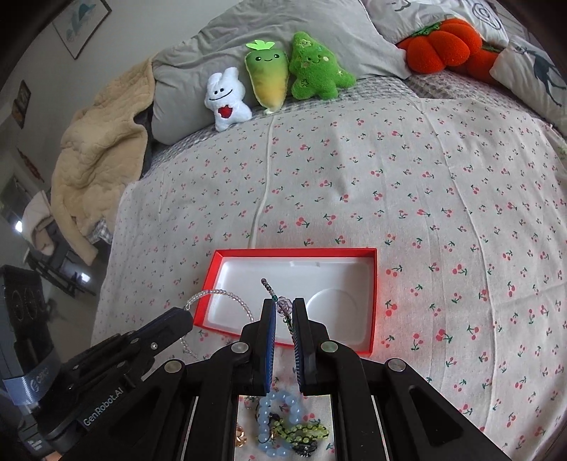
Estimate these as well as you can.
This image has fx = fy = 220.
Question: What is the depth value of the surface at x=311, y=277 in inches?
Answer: Looks like 8.3 inches.

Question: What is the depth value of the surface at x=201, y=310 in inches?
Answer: Looks like 8.5 inches.

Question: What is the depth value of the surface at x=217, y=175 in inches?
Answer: Looks like 15.4 inches.

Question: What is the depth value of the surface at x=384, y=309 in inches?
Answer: Looks like 7.8 inches.

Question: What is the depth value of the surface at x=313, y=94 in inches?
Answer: Looks like 17.4 inches.

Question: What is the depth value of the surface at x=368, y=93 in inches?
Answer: Looks like 15.5 inches.

